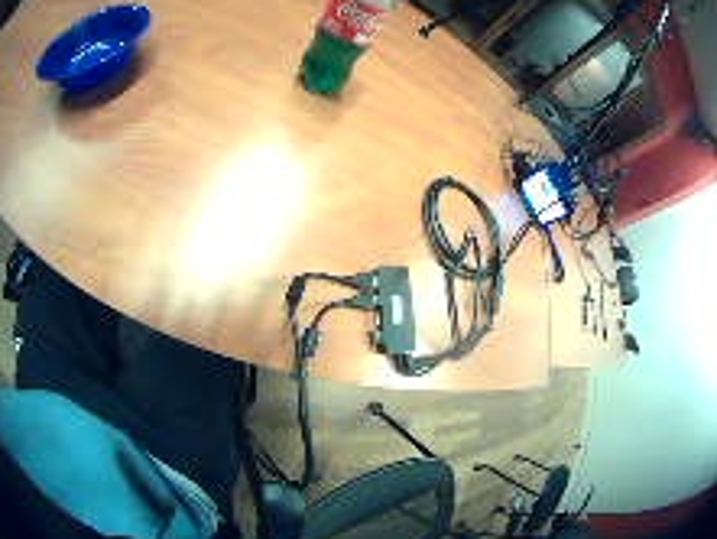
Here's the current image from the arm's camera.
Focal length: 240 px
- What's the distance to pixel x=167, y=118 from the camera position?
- 18.0 cm.
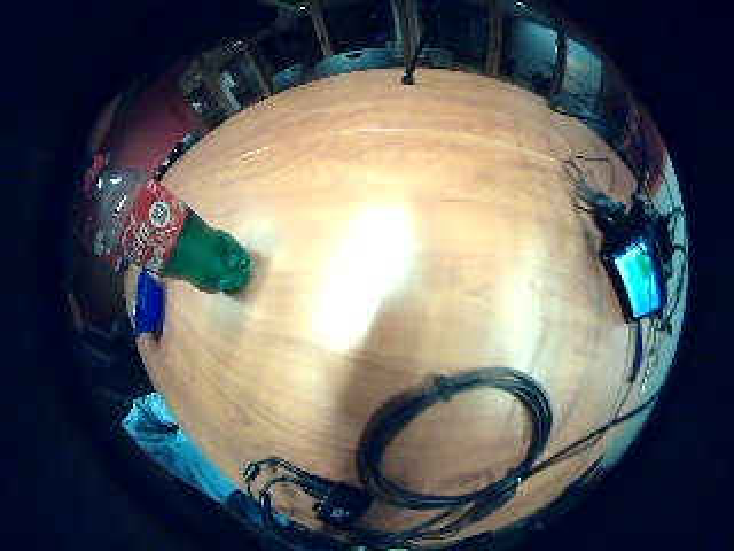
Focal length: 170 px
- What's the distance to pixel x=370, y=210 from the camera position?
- 17.0 cm.
